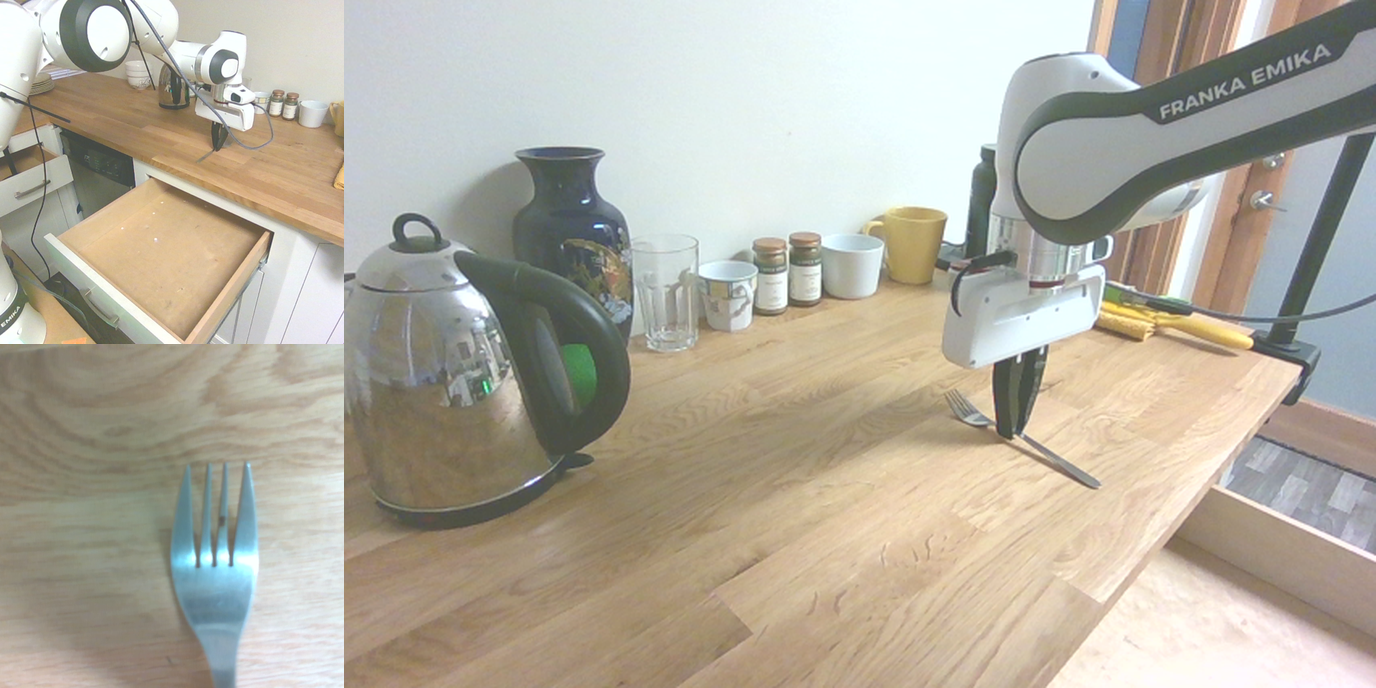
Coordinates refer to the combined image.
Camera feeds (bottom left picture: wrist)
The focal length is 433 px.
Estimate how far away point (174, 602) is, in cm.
14.7
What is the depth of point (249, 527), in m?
0.142
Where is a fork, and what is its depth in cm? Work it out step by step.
Location: (216, 572)
Endpoints: (171, 575), (256, 575)
Apparent size = 256 - 171 = 85 px
Physical size ≈ 2.7 cm
Distance = focal length × physical size / apparent size = 433 × 2.7 / 85 = 13.8 cm
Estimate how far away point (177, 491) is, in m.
0.145
